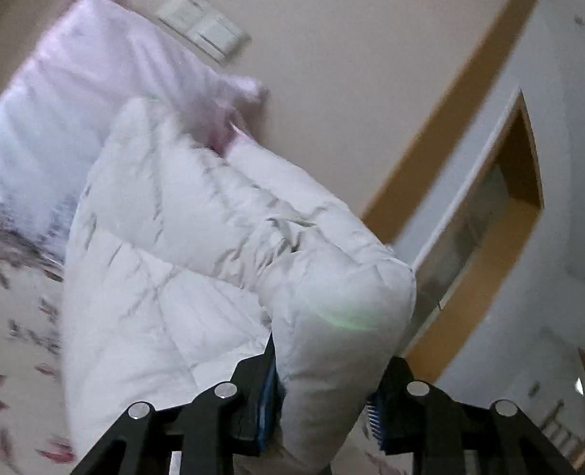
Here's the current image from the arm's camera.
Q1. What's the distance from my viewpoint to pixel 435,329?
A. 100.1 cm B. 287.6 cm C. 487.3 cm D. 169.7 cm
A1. D.

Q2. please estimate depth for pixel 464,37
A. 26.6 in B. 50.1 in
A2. A.

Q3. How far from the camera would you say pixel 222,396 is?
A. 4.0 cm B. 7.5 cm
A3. B.

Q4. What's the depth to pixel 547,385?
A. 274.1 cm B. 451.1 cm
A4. A.

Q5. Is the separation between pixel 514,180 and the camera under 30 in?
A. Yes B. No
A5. B.

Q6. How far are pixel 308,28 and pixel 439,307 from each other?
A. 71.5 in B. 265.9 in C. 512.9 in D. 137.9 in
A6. A.

